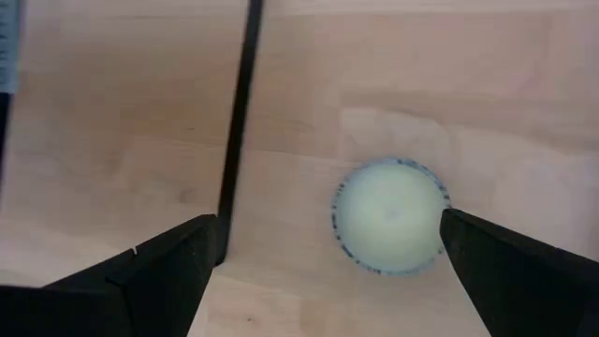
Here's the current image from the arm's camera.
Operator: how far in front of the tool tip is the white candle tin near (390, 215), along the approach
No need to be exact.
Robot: about 4 centimeters
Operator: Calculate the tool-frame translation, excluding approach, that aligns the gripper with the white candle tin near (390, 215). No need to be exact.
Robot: 4 centimeters to the right, 2 centimeters down
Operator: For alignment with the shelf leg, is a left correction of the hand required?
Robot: yep
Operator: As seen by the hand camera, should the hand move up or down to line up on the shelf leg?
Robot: up
